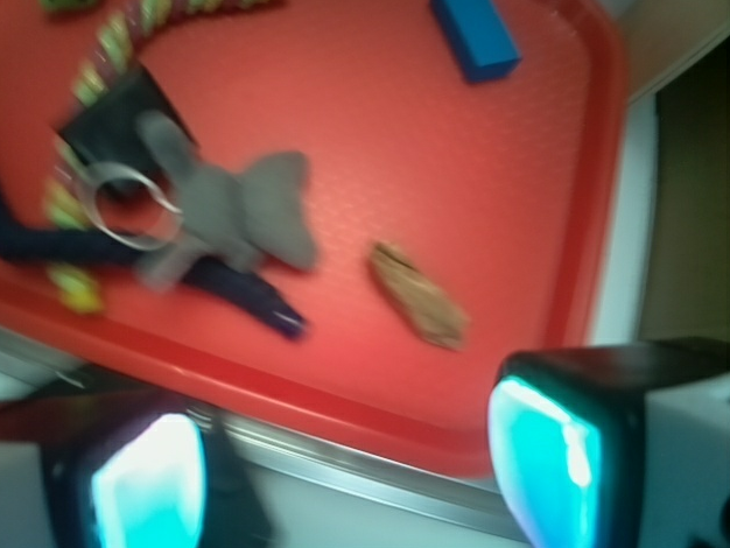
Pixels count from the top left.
[request] Estimate the camera's range to the point at (194, 328). Measure in millimeters. Answer in JSON.
[reply] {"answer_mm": 180}
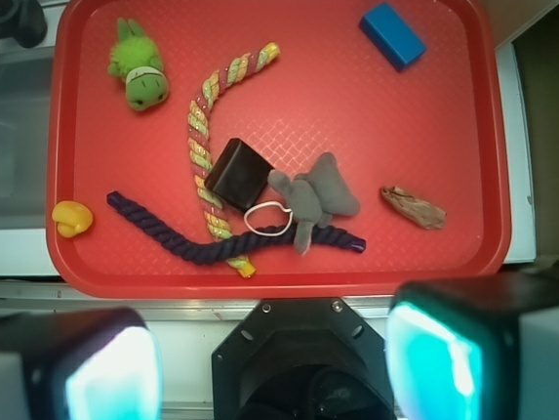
[request] Estimate the camera's range to the point at (163, 163). Measure in millimeters. Answer in JSON.
[reply] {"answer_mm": 290}
